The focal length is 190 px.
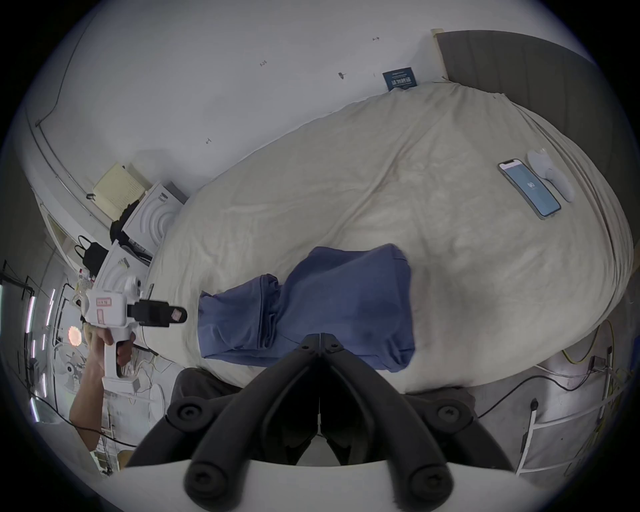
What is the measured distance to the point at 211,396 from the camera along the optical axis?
0.961 feet

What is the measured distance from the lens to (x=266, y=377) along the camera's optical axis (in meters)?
0.065

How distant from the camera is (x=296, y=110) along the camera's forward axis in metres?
0.911

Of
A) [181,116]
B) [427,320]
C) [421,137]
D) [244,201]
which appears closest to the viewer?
[427,320]

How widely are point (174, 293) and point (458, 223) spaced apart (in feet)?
2.683

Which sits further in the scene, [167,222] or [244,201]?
[167,222]

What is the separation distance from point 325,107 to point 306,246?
3.315 ft

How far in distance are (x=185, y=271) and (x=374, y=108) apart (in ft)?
3.181

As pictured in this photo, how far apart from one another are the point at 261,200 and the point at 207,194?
27.52 inches

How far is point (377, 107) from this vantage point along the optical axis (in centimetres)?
60.2

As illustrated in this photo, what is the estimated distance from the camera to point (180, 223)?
0.965m

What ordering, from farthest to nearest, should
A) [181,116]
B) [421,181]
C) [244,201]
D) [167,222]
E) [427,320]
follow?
1. [167,222]
2. [181,116]
3. [244,201]
4. [421,181]
5. [427,320]

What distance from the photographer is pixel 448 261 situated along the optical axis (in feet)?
0.729

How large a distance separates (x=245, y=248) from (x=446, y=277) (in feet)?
1.390

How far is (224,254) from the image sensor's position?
0.481m

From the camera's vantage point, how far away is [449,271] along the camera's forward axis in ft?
0.705

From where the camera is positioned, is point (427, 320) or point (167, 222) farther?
point (167, 222)

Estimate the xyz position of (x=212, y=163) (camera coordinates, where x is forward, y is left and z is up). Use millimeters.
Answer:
(1208, 836, 725)

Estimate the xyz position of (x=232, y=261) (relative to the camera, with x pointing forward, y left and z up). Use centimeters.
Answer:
(44.7, 22.1, -1.3)

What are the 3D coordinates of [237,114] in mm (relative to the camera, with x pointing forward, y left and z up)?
(911, 526, 905)

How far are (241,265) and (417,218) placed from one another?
0.377 metres

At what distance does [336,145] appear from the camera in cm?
52.2

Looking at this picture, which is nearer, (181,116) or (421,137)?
(421,137)
